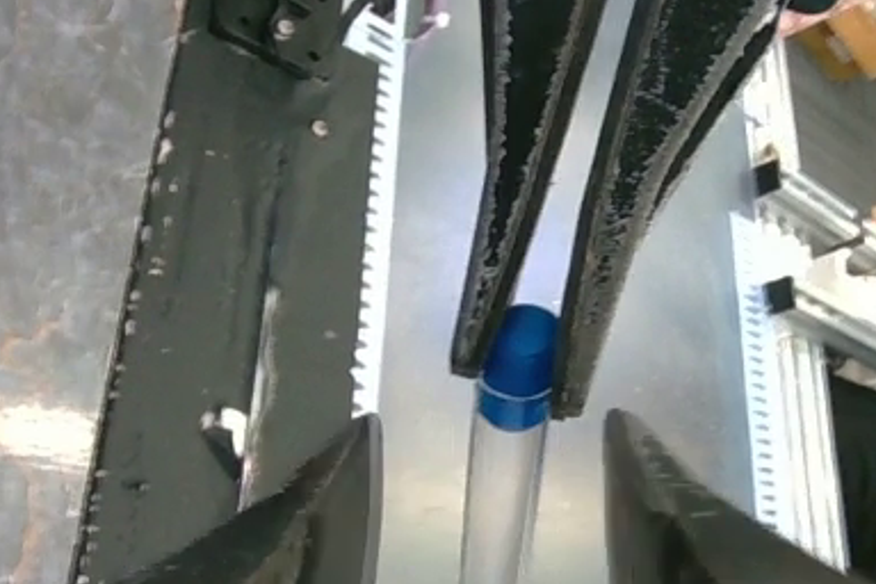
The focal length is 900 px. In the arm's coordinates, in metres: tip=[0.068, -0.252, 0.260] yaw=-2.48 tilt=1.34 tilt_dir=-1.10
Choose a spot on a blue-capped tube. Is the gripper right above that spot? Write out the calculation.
Blue-capped tube: at (512, 402)
Spot straight below the gripper: (56, 567)
Error right in the picture ≈ -0.008 m, ignoring height (the point only appears right of the landing spot because of the viewpoint)
Error up in the picture ≈ -0.001 m
Picture right, in the arm's axes = (cos(yaw), sin(yaw)) = (cos(-2.48), sin(-2.48)) = (-0.789, -0.614)
Picture up, in the arm's axes = (-sin(yaw), cos(yaw)) = (0.614, -0.789)
Move = error right × picture right + error up × picture up = -0.008 × (-0.789, -0.614) + (-0.001) × (0.614, -0.789) = (0.006, 0.006) m
Goal = tip + move = (0.068, -0.252) + (0.006, 0.006) = (0.074, -0.246) m
Distance to move = √(0.006² + 0.006²) = 0.008 m
Lined up (within 0.02 m)? 0.008 < 0.02, so yes
